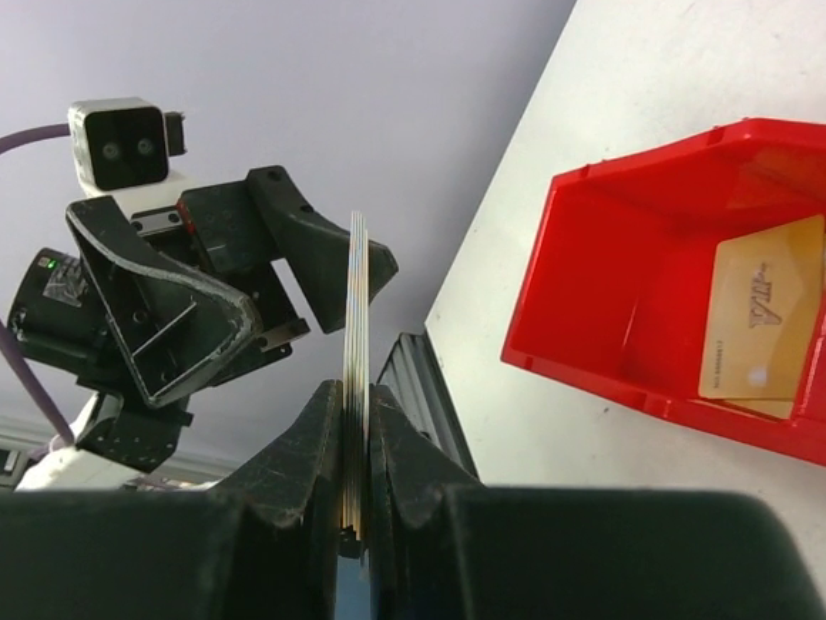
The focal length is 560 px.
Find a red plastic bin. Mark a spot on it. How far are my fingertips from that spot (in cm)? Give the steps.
Where the fingertips would meet: pixel (356, 392), depth: about 14.9 cm
Red plastic bin: pixel (608, 319), depth: about 34.8 cm
Forward = object depth - fingertip depth = 34.8 - 14.9 = 19.9 cm
Right of the fingertips: about 15.3 cm
Down from the fingertips: about -2.0 cm
Total distance = sqrt(forward^2 + right^2 + down^2) = sqrt(19.9^2 + 15.3^2 + (-2.0)^2) = 25.2 cm
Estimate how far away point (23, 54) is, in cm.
56.5
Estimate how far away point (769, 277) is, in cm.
27.0
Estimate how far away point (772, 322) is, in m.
0.262
